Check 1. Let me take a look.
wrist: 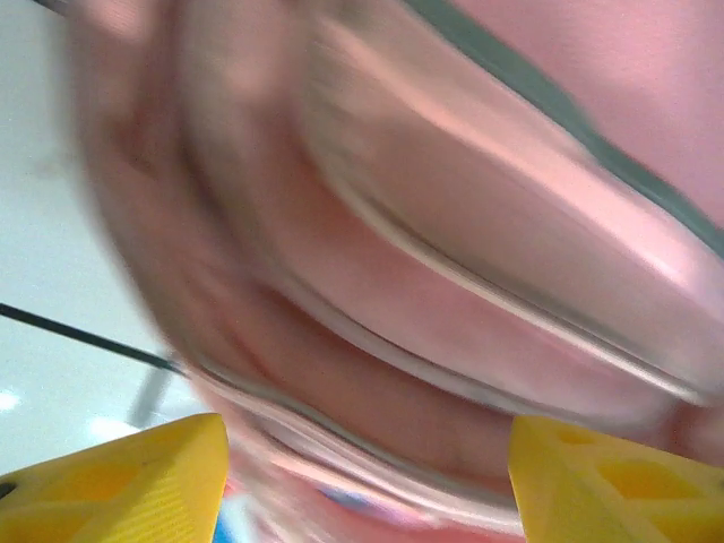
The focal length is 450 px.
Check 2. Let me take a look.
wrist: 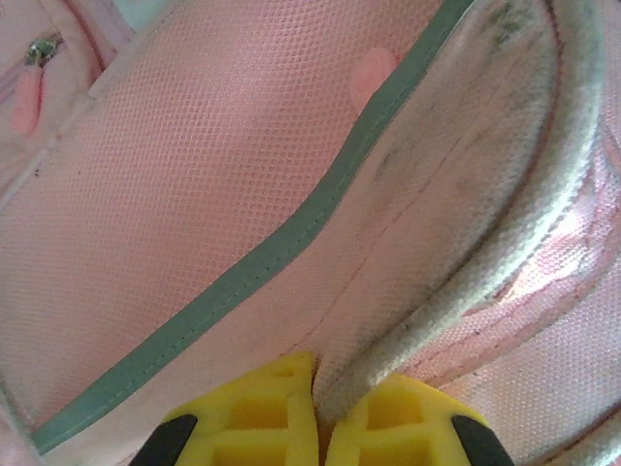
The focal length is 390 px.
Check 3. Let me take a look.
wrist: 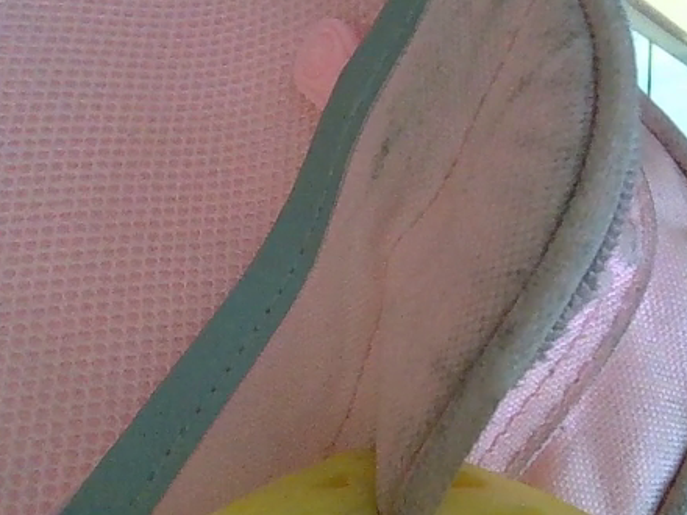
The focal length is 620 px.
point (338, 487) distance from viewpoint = 8 centimeters
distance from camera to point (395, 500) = 7 centimeters
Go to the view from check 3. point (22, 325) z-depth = 13 centimeters
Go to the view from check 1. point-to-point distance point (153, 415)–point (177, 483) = 11 centimeters
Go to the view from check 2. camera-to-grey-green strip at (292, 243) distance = 10 centimeters
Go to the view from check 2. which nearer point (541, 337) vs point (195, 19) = Point (541, 337)
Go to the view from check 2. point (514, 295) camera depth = 8 centimeters
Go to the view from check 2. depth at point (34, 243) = 13 centimeters
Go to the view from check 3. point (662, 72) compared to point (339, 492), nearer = Point (339, 492)
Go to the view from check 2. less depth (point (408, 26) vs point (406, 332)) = Point (406, 332)
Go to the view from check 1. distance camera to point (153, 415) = 17 centimeters
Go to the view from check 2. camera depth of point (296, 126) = 10 centimeters
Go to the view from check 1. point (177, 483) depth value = 7 centimeters
